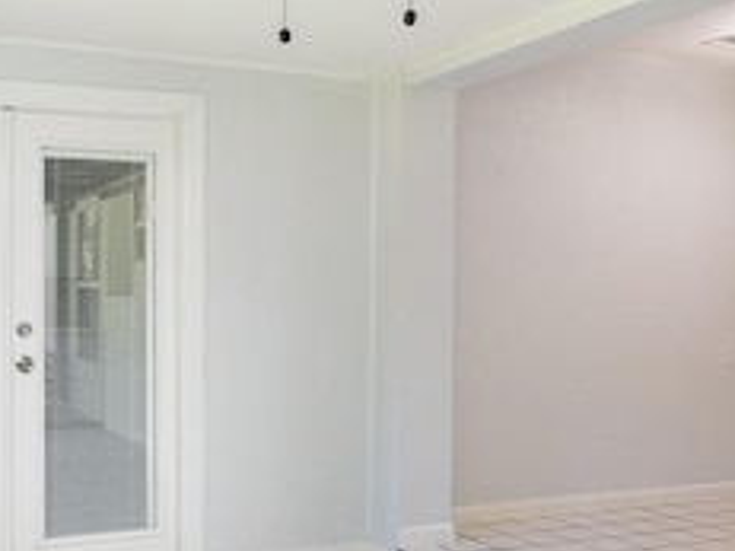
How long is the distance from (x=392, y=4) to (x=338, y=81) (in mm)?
1053

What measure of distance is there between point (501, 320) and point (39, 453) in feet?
8.03

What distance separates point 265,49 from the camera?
3.97 m

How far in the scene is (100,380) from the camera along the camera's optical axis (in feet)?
12.9

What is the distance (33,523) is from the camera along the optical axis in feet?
12.2

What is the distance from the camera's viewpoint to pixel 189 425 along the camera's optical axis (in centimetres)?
403

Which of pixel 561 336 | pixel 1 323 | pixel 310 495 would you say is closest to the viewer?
pixel 1 323

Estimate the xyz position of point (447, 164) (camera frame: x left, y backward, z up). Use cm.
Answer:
(-34, -449, 52)

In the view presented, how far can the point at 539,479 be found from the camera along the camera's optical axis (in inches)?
203

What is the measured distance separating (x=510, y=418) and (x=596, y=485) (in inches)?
27.0

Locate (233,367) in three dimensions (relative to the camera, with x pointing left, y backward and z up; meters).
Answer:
(0.61, -4.16, -0.41)

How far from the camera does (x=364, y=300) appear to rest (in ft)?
14.8

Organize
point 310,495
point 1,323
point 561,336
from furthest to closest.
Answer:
point 561,336 > point 310,495 > point 1,323

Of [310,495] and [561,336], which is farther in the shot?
[561,336]

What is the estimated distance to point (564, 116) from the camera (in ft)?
17.1

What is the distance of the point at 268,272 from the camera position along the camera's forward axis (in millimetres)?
4251

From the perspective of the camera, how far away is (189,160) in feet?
13.3

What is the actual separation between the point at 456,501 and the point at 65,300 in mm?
2277

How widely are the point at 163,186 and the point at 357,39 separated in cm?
103

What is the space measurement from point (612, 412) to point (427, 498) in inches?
56.3

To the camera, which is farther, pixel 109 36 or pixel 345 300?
pixel 345 300

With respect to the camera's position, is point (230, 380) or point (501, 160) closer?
point (230, 380)

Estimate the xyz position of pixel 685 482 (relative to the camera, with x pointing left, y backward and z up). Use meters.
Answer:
(-1.71, -5.64, -1.16)
